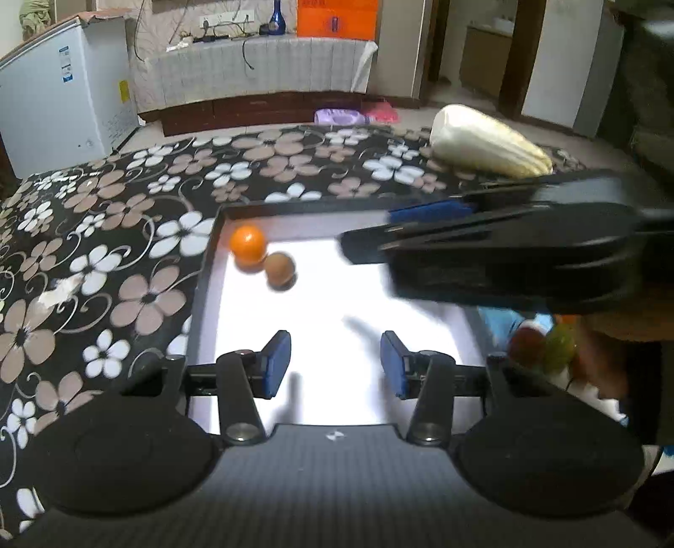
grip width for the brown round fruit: 2.2 centimeters
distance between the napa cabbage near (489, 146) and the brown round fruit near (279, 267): 32.8 centimeters
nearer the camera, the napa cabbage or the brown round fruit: the brown round fruit
